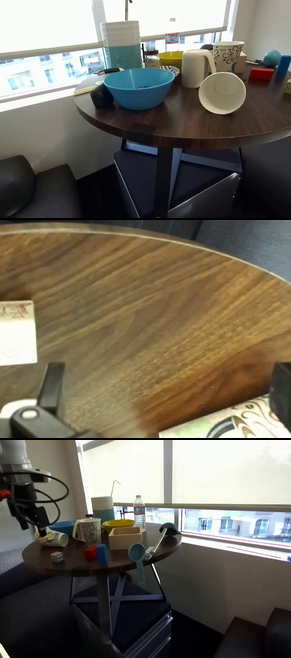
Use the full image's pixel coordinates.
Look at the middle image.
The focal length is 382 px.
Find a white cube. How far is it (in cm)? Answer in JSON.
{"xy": [8, 341], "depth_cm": 21.8}
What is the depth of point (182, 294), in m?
0.26
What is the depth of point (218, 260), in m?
0.26
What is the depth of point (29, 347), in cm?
22.3
